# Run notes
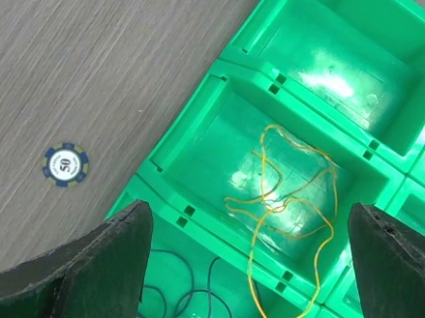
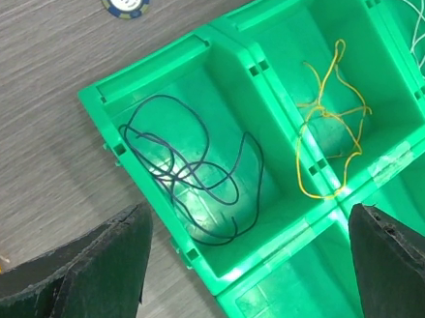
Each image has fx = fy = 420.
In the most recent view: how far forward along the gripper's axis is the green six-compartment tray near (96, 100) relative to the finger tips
5.9 in

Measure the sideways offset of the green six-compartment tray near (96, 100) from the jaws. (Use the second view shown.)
left 4.7 in

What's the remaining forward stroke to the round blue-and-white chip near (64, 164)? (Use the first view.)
6.1 in

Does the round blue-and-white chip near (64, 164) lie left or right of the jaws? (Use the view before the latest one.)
left

